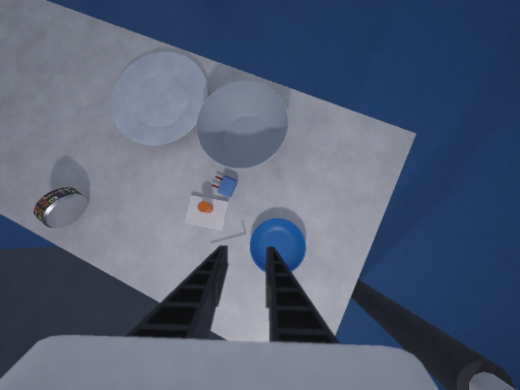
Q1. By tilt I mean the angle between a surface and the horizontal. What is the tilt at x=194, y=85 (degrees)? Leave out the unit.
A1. 13

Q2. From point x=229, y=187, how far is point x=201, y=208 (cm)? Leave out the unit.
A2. 6.9

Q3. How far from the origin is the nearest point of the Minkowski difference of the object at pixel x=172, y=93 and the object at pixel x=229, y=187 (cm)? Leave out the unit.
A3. 11.6

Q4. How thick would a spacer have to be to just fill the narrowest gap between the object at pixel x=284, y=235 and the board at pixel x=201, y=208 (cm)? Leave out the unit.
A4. 6.4

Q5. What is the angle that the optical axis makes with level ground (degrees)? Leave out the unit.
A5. 79

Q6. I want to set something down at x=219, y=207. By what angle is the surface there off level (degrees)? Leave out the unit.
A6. 1

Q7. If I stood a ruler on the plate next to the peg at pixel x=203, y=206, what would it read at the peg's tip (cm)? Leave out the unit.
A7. 3.3

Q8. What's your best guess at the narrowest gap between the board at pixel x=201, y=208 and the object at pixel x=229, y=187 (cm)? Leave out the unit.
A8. 0.9

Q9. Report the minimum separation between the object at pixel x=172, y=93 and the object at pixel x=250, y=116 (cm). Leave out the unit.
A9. 4.4

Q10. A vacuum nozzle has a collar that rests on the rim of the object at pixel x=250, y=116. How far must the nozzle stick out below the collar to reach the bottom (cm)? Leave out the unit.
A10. 7.1

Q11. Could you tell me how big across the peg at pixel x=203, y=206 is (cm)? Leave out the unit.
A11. 2.2

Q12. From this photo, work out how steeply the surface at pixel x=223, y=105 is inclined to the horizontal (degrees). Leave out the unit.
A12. 62

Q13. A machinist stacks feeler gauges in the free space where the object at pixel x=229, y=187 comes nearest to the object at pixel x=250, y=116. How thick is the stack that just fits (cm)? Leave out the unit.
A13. 2.7

